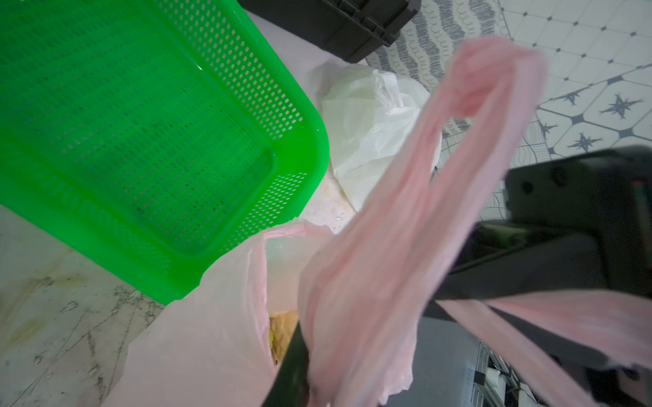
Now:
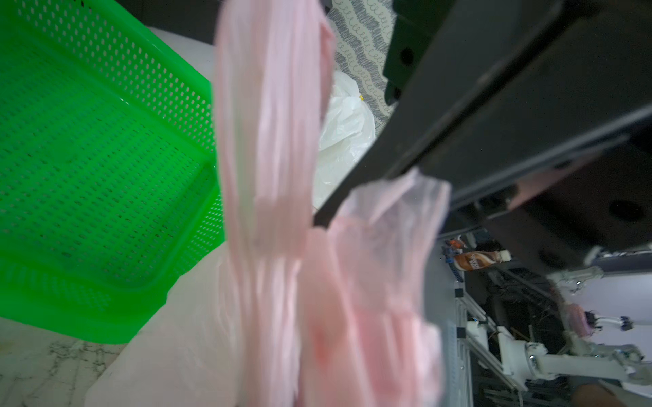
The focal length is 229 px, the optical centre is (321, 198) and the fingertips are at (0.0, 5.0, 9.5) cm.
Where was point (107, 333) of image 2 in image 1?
[157, 290]
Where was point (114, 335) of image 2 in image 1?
[162, 294]
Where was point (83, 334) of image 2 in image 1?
[139, 285]
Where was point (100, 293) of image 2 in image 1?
[161, 252]
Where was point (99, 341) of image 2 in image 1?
[150, 295]
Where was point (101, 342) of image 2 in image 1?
[151, 297]
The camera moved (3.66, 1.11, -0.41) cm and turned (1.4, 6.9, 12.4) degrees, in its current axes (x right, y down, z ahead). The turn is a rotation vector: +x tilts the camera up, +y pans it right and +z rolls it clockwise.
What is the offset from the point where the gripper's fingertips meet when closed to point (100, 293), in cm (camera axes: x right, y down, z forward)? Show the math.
Match in image 1: (161, 252)
Lens distortion: small
Without the rotation = (161, 252) rotated by (-1.4, -6.9, -12.4) degrees = (133, 303)
Parallax in x = 133 − 100 = 33 px
Pixels from centre = 133 − 321 = -188 px
Depth = (focal length × move right − pixels from centre × move ahead) / parallax = (229 × 3.66 − (-188) × (-0.41)) / 33 = (838.14 − 77.08) / 33 = 761.06 / 33 = 23.1 cm
Right of the camera ≈ -22.3 cm
Down from the camera ≈ 9.1 cm
From the fingertips = (right, down, depth) − fingertips = (-22.3, 9.1, 23.1) − (0.0, 5.0, 9.5) = (-22.3, 4.1, 13.6) cm
Is that point where the fingertips would close? no
